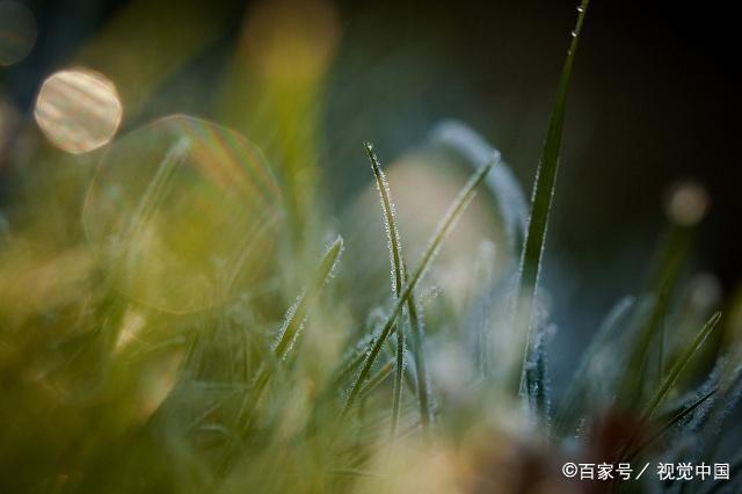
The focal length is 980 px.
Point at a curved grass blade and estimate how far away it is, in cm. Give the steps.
Pixel: (409, 305)
Opposite edges: (368, 143), (426, 440)
Size in the image = √((426 − 368)² + (440 − 143)²) = 303 px
Real size ≈ 4.0 cm
Depth = focal length × real size ÷ size in the image = 980 × 4.0 ÷ 303 = 12.9 cm
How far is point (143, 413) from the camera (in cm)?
12.4
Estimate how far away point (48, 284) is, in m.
0.148
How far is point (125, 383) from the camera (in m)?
0.127
